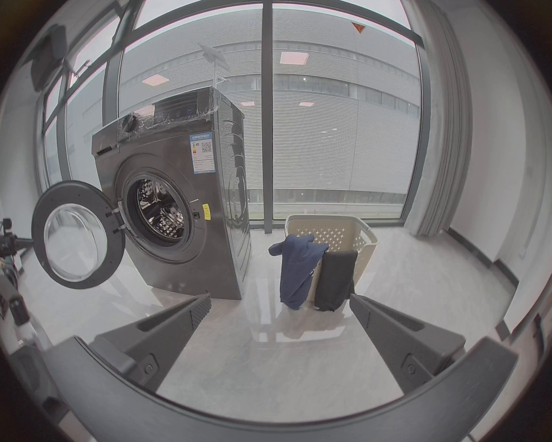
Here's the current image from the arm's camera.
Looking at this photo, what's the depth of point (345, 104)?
Somewhere near 911 millimeters.
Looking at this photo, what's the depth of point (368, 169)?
Somewhere near 1155 millimeters.
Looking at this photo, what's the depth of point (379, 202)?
Somewhere near 1308 millimeters.
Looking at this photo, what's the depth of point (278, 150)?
Somewhere near 1082 millimeters.
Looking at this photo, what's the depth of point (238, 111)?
Somewhere near 526 millimeters.
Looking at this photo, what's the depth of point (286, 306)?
Somewhere near 644 millimeters.
